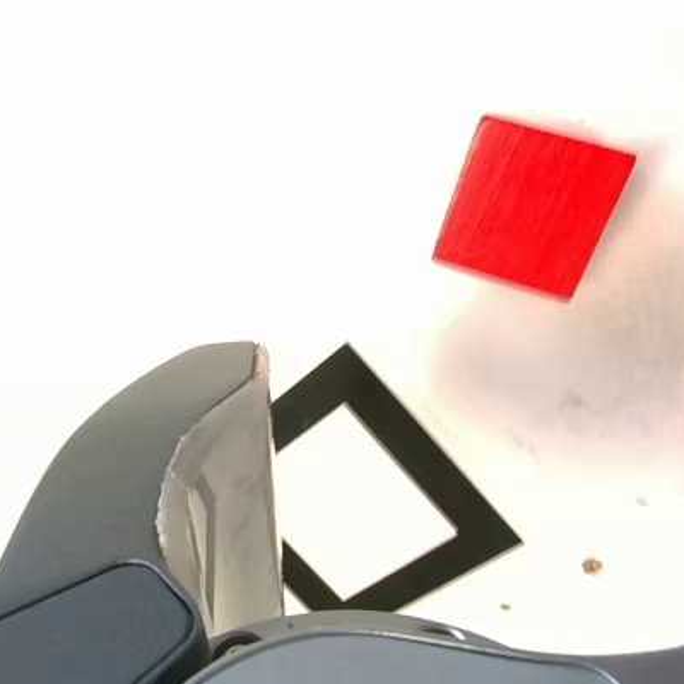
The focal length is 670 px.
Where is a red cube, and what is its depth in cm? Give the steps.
Position in the image: (534, 204)
Edge pixels: (509, 284), (558, 131)
Size in pixels = √((558 - 509)² + (284 - 131)²) = 161 px
Real size ≈ 4.0 cm
Distance = focal length · real size / size in pixels = 670 · 4.0 / 161 = 16.6 cm
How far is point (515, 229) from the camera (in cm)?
18.2
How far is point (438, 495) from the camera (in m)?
0.262
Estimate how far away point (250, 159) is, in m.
0.229
